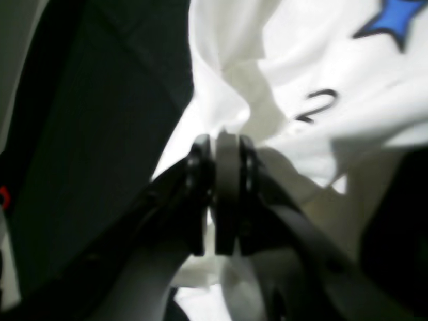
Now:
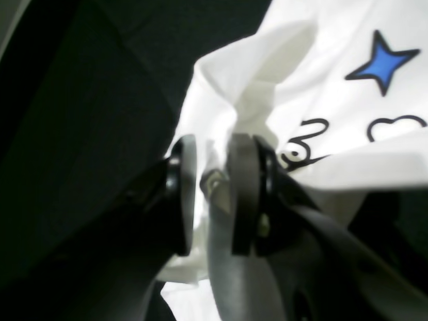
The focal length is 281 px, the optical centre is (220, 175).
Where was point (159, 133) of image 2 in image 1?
[165, 131]
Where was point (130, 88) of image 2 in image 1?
[134, 87]
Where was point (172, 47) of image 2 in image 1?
[171, 40]
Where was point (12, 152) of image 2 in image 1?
[35, 162]
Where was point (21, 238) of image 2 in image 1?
[48, 245]
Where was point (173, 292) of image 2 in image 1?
[187, 298]
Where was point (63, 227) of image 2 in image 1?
[83, 233]
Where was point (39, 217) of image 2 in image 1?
[62, 224]
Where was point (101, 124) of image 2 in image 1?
[110, 127]
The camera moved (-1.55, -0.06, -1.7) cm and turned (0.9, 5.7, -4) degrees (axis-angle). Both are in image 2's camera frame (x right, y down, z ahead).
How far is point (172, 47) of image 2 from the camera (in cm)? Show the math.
Same point in image 1: (171, 40)
Lens distortion: small
Without the rotation = (171, 40) rotated by (-0.9, -5.7, 4) degrees = (152, 39)
Shift in x = 152 - 172 = -20 px
Pixels from centre = 152 - 220 = -68 px
Depth = (focal length * move right - pixels from centre * move ahead) / shift = (281 * (-1.55) - (-68) * (-1.7)) / (-20) = (-435.55 - 115.6) / (-20) = -551.15 / (-20) = 27.6 cm
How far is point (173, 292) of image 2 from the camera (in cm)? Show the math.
Same point in image 1: (187, 298)
Lens distortion: small
Without the rotation = (187, 298) rotated by (-0.9, -5.7, 4) degrees = (149, 302)
Shift in x = 149 - 173 = -24 px
Pixels from centre = 149 - 220 = -71 px
Depth = (focal length * move right - pixels from centre * move ahead) / shift = (281 * (-1.55) - (-71) * (-1.7)) / (-24) = (-435.55 - 120.7) / (-24) = -556.25 / (-24) = 23.2 cm
